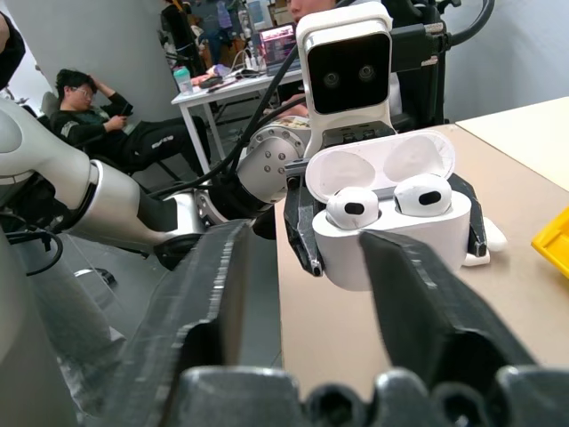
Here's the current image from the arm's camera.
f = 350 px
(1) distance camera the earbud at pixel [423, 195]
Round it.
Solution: 12 cm.
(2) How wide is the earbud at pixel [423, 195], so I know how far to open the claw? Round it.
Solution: 2 cm.
